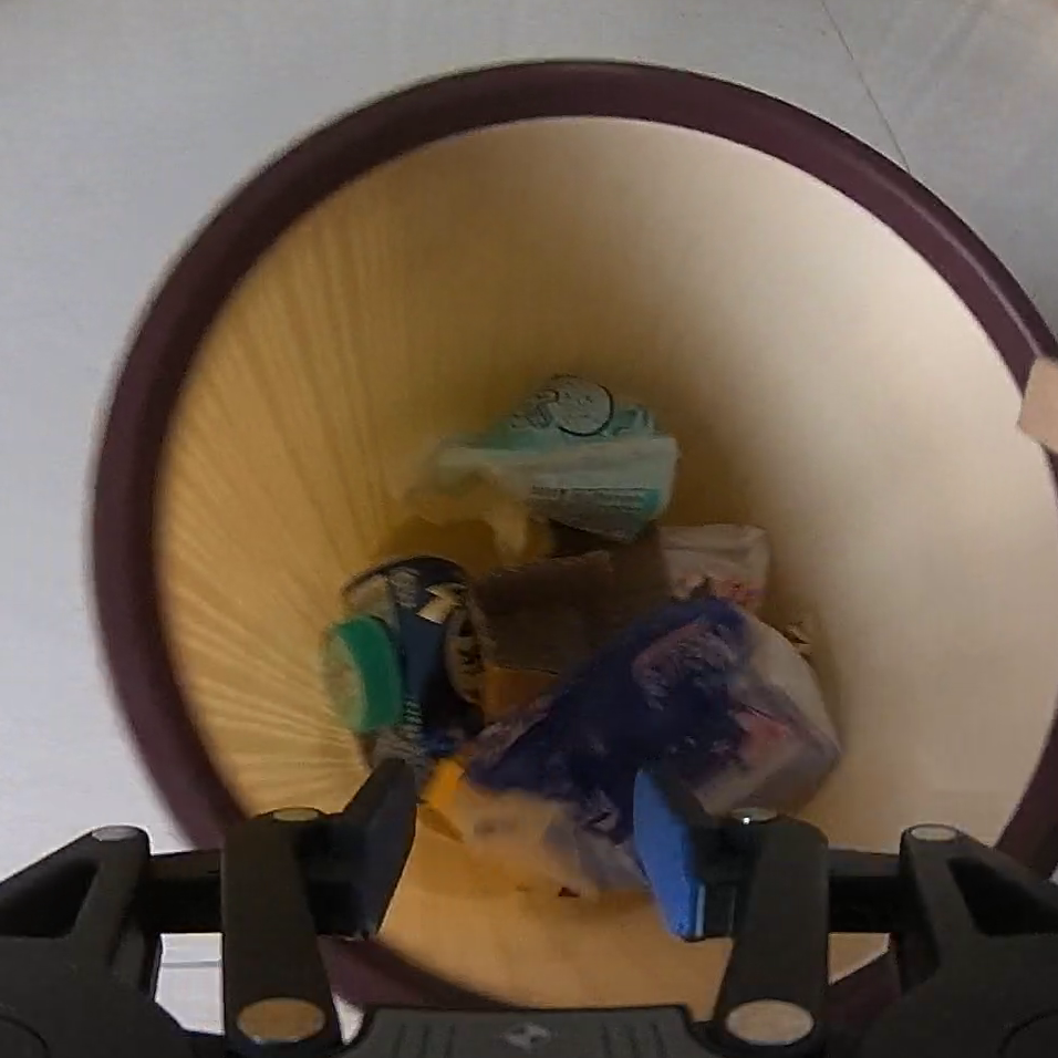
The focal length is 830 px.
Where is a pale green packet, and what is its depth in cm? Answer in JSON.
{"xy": [584, 457], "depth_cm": 31.2}
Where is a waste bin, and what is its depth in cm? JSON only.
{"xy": [690, 242], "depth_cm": 25.0}
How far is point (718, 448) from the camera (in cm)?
34.0
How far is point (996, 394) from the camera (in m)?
0.21
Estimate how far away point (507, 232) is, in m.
0.24
